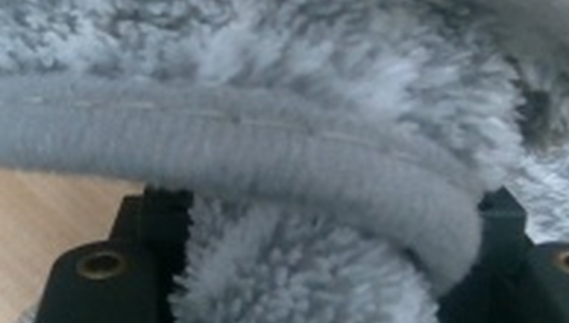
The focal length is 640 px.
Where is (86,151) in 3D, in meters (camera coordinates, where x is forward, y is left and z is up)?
(0.065, 0.020, 0.001)

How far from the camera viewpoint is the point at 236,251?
0.228ft

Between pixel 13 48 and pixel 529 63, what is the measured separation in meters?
0.06

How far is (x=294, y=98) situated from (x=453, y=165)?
0.063 ft

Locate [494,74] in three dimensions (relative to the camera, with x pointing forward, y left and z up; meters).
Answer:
(0.072, -0.023, 0.010)

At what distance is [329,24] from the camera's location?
0.218ft

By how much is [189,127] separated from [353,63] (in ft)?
0.06

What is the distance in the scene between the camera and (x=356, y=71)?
0.07 m

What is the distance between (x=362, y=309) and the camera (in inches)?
2.61

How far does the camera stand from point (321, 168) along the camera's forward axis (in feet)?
0.22

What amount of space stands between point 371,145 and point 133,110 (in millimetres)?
25

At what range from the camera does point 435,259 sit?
0.07 meters

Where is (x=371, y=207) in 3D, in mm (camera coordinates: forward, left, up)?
(67, -9, -5)

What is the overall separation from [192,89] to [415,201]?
26mm

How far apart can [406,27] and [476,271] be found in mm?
31

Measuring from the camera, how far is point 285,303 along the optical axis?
67 millimetres

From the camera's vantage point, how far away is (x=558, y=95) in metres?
0.08

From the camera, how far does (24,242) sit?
162 mm
